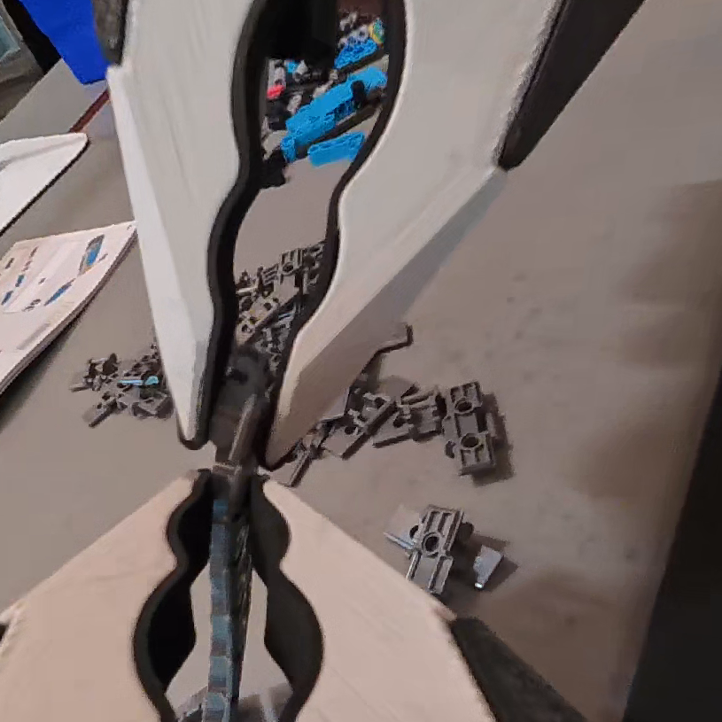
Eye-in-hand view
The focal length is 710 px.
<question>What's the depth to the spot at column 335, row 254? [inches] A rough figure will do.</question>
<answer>about 5 in</answer>
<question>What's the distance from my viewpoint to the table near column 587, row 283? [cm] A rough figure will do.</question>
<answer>about 28 cm</answer>
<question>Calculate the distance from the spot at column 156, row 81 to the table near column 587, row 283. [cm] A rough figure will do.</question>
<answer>about 19 cm</answer>
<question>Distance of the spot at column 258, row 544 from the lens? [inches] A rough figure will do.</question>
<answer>about 5 in</answer>
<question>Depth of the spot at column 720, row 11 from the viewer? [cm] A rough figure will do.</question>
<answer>about 39 cm</answer>
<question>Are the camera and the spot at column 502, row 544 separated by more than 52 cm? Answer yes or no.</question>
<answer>no</answer>
